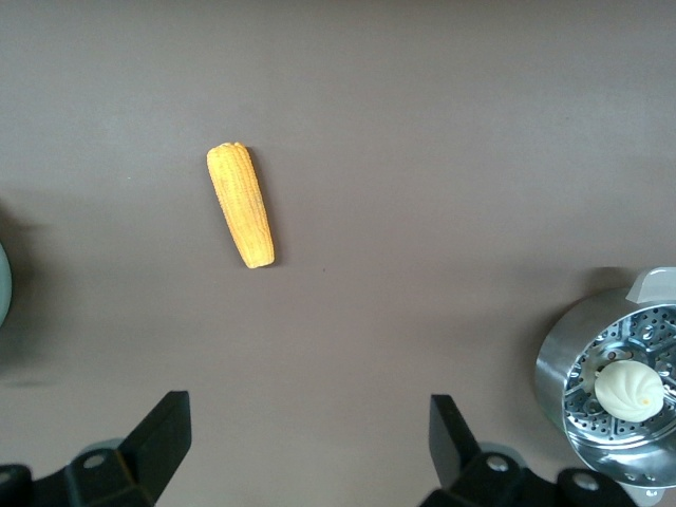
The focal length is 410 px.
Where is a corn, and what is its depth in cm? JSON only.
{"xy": [228, 161], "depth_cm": 47.9}
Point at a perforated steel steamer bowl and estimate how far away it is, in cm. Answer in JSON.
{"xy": [608, 440], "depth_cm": 56.9}
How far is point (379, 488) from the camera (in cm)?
60.3
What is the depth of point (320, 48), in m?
0.495
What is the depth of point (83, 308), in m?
0.564
